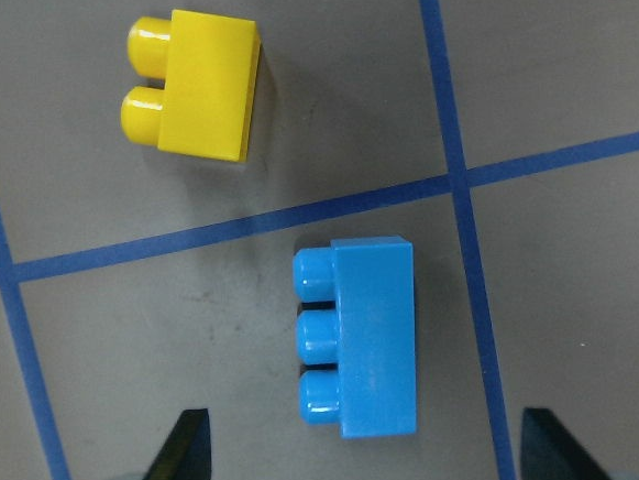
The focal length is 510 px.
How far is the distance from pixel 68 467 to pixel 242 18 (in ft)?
0.829

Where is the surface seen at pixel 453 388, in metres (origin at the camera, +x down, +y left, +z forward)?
(0.082, -0.075, 0.283)

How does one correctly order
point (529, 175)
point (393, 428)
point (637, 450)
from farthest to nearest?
point (637, 450) → point (529, 175) → point (393, 428)

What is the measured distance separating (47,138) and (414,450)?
25.5 cm

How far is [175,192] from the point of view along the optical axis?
26.2 cm

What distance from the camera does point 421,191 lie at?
0.268 m

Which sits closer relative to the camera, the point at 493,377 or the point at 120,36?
the point at 120,36

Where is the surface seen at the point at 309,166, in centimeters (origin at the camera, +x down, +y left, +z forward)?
(-3.8, 0.5, 26.4)

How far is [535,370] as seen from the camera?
0.931ft

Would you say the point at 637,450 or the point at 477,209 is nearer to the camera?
the point at 477,209

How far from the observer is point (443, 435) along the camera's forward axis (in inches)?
11.26

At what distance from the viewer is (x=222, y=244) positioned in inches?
10.50

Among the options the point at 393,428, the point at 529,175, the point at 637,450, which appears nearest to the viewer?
the point at 393,428

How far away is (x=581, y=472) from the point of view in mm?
111

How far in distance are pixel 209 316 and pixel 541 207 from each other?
187 millimetres

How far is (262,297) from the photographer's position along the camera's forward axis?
272 millimetres

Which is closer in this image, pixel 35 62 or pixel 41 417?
pixel 35 62

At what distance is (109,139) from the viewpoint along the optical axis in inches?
10.13

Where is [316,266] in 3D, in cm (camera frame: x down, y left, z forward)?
(1.3, 0.2, 24.5)

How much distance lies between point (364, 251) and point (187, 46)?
0.398ft

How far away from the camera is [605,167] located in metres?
0.272

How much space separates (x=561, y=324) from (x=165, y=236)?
220 mm

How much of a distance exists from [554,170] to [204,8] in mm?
200
